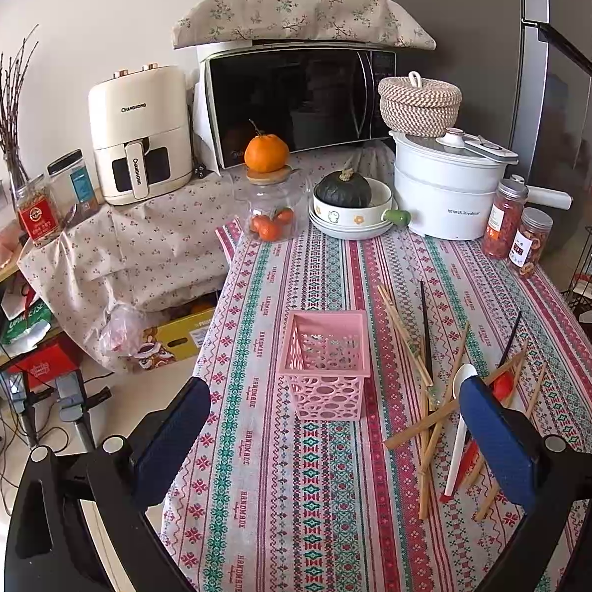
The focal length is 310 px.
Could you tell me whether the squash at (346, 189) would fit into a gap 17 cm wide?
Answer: Yep
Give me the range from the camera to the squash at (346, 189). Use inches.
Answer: 21 in
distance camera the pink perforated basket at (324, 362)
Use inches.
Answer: 14 in
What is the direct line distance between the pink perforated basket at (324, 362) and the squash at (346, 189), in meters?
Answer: 0.32 m
